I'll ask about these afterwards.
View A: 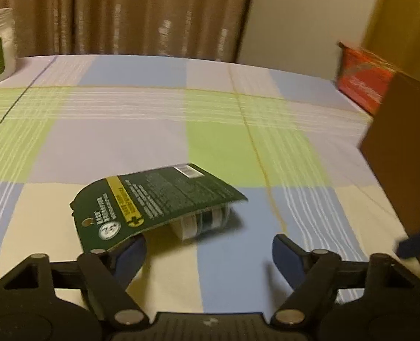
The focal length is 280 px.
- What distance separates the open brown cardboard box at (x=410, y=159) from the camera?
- Its depth is about 0.233 m.
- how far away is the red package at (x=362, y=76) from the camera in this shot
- It's 0.400 m away.
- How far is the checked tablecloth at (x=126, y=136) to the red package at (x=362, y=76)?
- 0.392 m
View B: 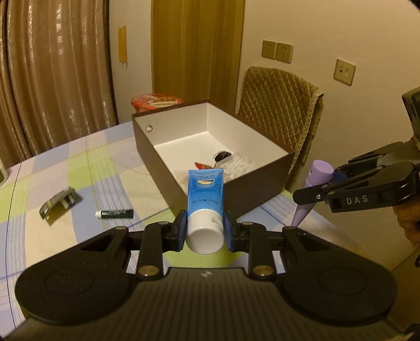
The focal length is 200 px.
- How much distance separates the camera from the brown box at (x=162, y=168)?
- 0.334 m from the camera.
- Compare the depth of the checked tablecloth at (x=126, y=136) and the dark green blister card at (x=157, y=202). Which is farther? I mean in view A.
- Farther: the checked tablecloth
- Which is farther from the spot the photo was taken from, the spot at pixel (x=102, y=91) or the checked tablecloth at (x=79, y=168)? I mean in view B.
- It's the spot at pixel (x=102, y=91).
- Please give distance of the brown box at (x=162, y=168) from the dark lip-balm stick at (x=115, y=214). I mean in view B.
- I get 0.147 m.
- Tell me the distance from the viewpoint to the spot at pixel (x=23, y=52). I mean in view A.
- The depth is 1.035 m.
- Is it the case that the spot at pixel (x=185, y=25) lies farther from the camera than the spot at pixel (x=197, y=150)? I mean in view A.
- yes
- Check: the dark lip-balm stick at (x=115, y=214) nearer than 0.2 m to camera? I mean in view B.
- no
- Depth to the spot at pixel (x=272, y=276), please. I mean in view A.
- Close to 0.179 m.
